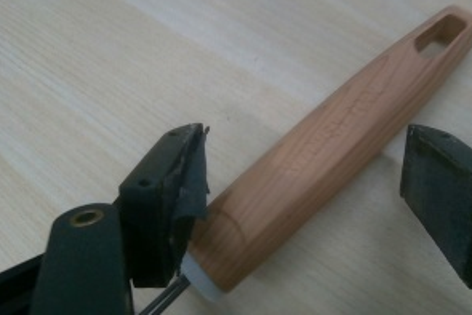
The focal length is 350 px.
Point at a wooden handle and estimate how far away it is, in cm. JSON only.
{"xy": [282, 191], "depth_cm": 10.1}
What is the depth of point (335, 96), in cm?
11.1
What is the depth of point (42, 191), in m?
0.131
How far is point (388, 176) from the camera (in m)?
0.116
